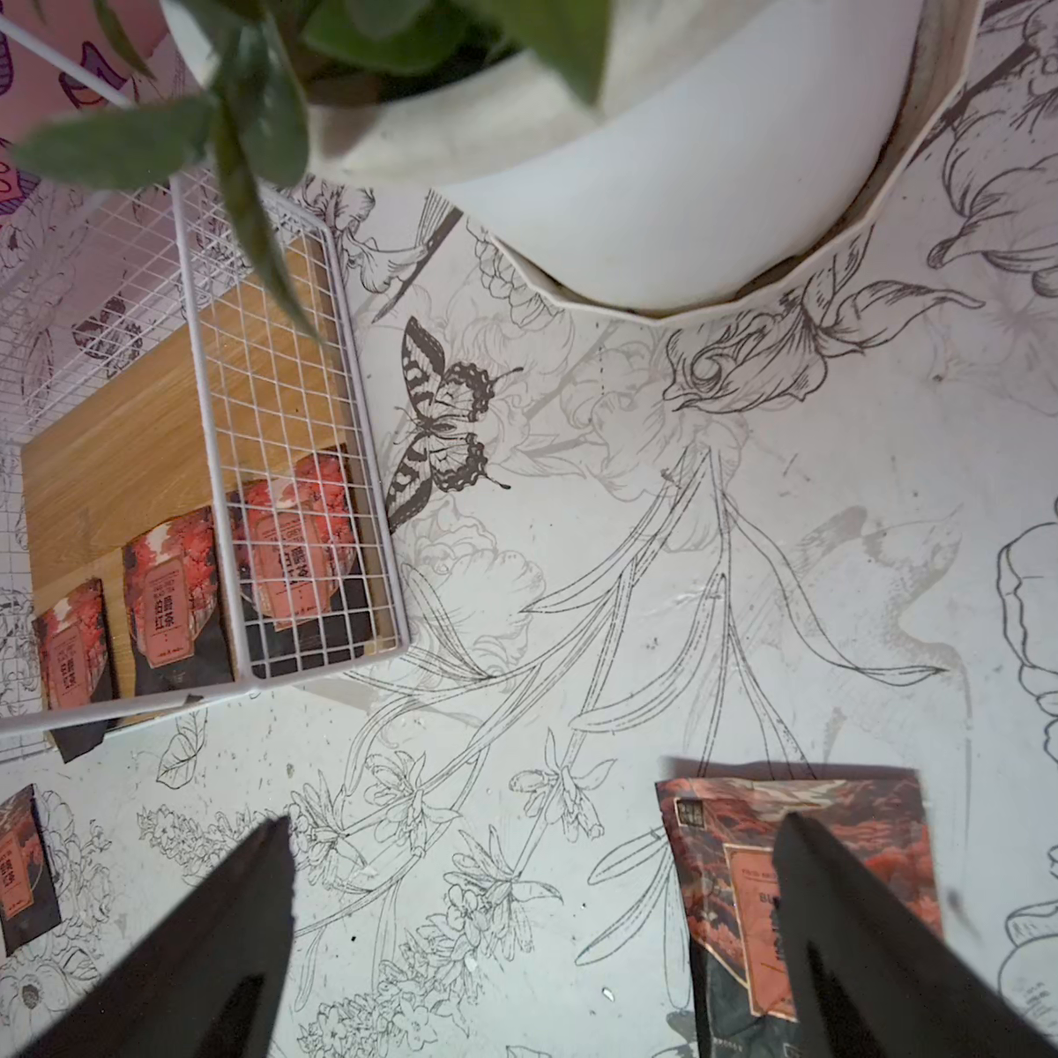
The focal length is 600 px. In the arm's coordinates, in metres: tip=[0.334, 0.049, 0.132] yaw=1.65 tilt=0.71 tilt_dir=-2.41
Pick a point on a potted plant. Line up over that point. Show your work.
Potted plant: at (657, 141)
Where the gripper would land: (703, 707)
Gap right in the picture ~ 0.016 m, after correcting for the viewing angle (in raw pixels, the point is left of the landing spot)
Gap up in the picture ~ 0.116 m
Picture right, in the arm's axes = (cos(yaw), sin(yaw)) = (cos(1.65), sin(1.65)) = (-0.079, 0.997)
Picture up, in the arm's axes = (-sin(yaw), cos(yaw)) = (-0.997, -0.079)
Move = gap right * picture right + gap up * picture up = 0.016 * (-0.079, 0.997) + 0.116 * (-0.997, -0.079) = (-0.117, 0.007) m
New position = tip + move = (0.334, 0.049) + (-0.117, 0.007) = (0.217, 0.056) m
Length of the move = sqrt((-0.117)**2 + 0.007**2) = 0.117 m
Lined up before the move (within 0.02 m)? 0.117 >= 0.02, so no
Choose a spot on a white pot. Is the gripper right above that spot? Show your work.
White pot: at (657, 196)
Where the gripper would land: (703, 707)
Gap right in the picture ~ 0.011 m, after correcting for the viewing angle (in raw pixels, the point is left of the landing spot)
Gap up in the picture ~ 0.117 m
Picture right, in the arm's axes = (cos(yaw), sin(yaw)) = (cos(1.65), sin(1.65)) = (-0.079, 0.997)
Picture up, in the arm's axes = (-sin(yaw), cos(yaw)) = (-0.997, -0.079)
Move = gap right * picture right + gap up * picture up = 0.011 * (-0.079, 0.997) + 0.117 * (-0.997, -0.079) = (-0.118, 0.002) m
New position = tip + move = (0.334, 0.049) + (-0.118, 0.002) = (0.216, 0.051) m
Length of the move = sqrt((-0.118)**2 + 0.002**2) = 0.118 m
Lined up (within 0.02 m)? 0.118 >= 0.02, so no
